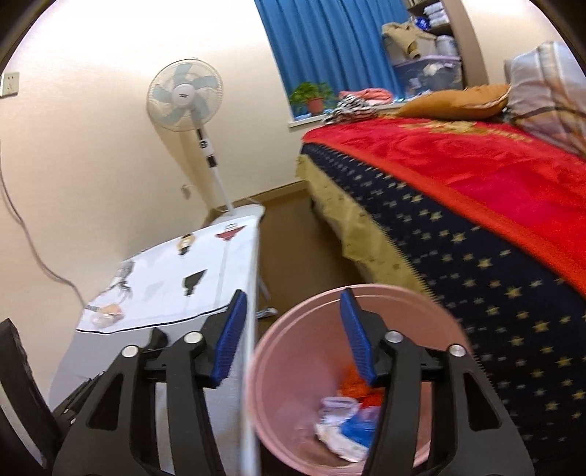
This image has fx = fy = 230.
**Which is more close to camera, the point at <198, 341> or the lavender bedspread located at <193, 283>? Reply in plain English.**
There isn't a lavender bedspread in this view.

